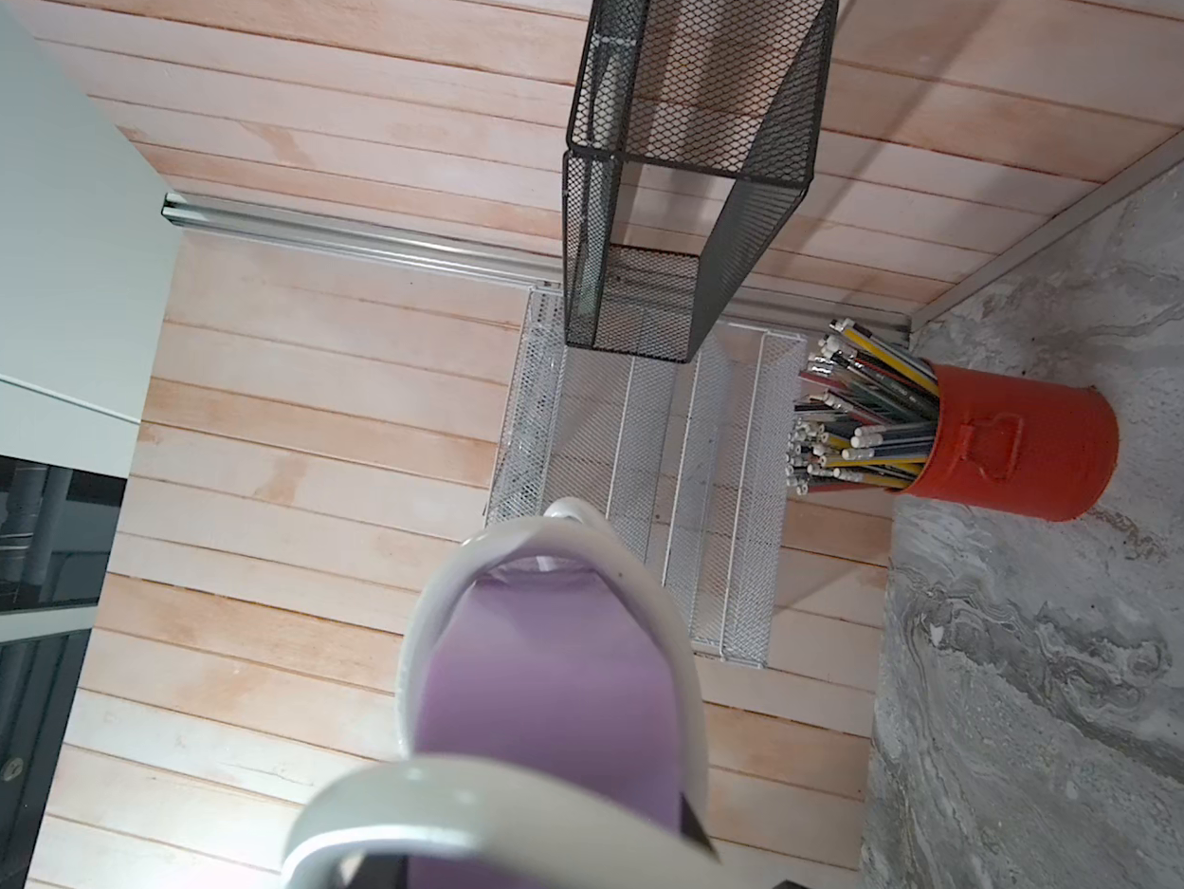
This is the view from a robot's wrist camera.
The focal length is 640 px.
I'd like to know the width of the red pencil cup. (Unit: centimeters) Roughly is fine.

12

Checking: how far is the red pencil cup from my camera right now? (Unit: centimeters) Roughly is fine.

42

